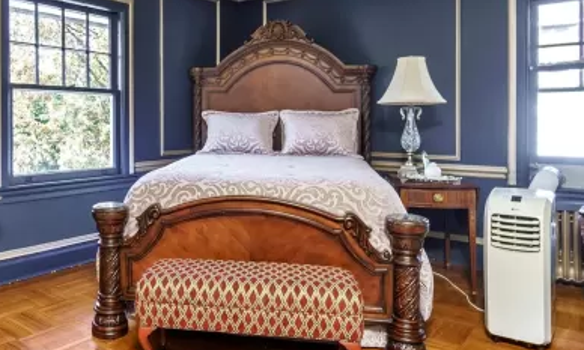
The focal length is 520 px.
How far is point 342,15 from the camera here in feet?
16.2

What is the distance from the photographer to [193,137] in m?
5.05

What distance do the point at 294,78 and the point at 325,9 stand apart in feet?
2.90

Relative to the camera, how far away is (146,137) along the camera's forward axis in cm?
455

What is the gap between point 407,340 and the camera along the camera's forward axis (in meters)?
2.60

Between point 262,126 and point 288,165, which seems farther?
point 262,126

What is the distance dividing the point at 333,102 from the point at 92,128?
209 cm

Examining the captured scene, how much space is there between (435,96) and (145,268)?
2.50 metres

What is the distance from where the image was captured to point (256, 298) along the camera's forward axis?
2.32 metres

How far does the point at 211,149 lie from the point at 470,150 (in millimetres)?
2078

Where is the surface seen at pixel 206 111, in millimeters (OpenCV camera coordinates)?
(-785, -579, 4637)

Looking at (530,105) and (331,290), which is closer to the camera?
(331,290)

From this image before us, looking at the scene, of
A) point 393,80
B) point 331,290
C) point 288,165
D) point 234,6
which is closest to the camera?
point 331,290

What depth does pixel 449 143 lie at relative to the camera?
458 centimetres

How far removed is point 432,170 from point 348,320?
1878mm

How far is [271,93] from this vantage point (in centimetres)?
467

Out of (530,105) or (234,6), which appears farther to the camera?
(234,6)

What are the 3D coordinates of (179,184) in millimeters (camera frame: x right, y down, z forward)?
(-613, 48, 2748)

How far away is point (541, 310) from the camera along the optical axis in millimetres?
2872

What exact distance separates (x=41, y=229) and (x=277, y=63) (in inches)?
96.6

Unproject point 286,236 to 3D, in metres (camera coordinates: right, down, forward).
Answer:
(-0.04, 0.31, 2.68)

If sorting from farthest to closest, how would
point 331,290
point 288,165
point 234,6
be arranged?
point 234,6
point 288,165
point 331,290

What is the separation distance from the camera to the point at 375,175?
324cm
